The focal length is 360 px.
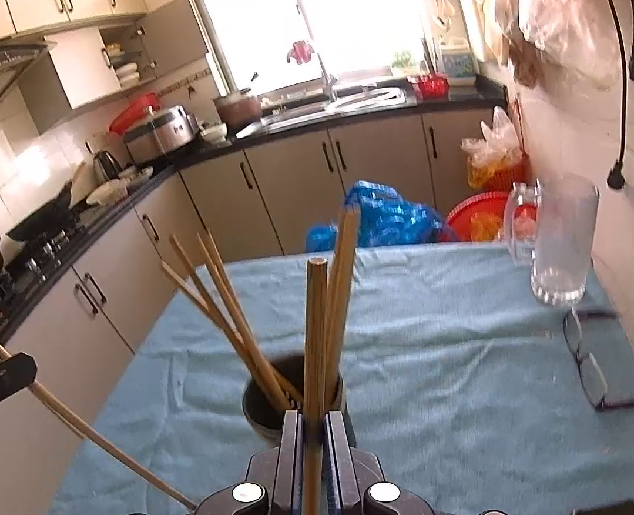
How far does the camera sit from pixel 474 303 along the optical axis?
1.419 feet

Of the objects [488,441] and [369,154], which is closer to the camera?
[488,441]

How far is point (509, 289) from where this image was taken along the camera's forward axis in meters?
0.437

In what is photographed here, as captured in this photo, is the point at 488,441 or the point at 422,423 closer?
the point at 488,441

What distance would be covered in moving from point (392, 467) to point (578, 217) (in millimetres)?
335

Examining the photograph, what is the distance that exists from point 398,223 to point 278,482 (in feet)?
2.379

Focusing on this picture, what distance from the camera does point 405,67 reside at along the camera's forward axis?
5.390 feet

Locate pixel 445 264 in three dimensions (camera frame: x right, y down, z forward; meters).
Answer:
(0.190, 0.005, 0.514)

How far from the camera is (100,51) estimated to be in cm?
137.9

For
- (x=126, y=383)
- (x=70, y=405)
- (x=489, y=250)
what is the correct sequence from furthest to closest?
1. (x=70, y=405)
2. (x=489, y=250)
3. (x=126, y=383)

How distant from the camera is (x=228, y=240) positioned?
5.860ft

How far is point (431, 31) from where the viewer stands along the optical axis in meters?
1.428

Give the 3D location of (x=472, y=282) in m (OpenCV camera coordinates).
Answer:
(0.215, 0.028, 0.467)

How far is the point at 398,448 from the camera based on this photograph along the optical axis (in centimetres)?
29.7

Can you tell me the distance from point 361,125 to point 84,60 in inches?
52.66

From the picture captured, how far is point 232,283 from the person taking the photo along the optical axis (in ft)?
2.027

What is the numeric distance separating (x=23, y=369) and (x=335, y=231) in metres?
0.817

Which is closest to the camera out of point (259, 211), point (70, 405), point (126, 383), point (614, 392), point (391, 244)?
point (614, 392)

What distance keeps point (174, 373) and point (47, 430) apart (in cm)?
75.2

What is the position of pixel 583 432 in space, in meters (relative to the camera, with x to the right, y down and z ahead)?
(0.261, 0.151, 0.247)

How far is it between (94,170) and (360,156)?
1.379 metres

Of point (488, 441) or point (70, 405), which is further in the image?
point (70, 405)

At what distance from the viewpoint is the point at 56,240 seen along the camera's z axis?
112.5 cm
